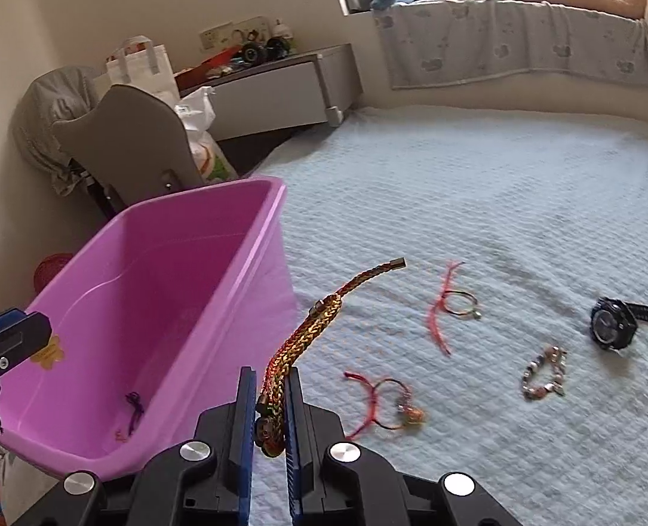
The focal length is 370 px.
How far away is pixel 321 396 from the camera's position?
37.8 cm

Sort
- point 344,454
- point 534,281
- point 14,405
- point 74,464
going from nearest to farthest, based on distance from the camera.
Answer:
point 344,454, point 74,464, point 14,405, point 534,281

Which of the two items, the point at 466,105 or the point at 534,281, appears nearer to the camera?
the point at 534,281

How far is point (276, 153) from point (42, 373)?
0.880m

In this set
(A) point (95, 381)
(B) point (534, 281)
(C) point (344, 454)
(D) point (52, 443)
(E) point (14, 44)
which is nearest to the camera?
(C) point (344, 454)

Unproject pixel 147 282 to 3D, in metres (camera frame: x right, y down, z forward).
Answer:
(-0.248, 0.024, 0.476)

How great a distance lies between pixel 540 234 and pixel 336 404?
426 millimetres

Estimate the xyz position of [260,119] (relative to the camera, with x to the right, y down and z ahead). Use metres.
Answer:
(-0.180, -0.438, 1.039)

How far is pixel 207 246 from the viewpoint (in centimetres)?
46.8

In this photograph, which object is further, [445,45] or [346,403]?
[445,45]

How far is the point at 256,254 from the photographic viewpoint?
292mm

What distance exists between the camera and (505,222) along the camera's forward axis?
56.9 centimetres

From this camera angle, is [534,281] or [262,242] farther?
[534,281]

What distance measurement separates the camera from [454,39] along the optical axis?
3.481 feet

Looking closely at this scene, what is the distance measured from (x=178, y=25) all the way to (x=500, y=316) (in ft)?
5.348

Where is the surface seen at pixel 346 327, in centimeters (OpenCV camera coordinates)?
(2.9, 8.0, 45.7)

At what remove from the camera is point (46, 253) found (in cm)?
108.7

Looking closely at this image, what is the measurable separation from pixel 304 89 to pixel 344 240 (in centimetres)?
56.4

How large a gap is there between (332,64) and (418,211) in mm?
627

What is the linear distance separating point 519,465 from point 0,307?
1.460m

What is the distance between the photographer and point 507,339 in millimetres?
390

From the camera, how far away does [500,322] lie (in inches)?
16.23

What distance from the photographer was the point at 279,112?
1.013 m
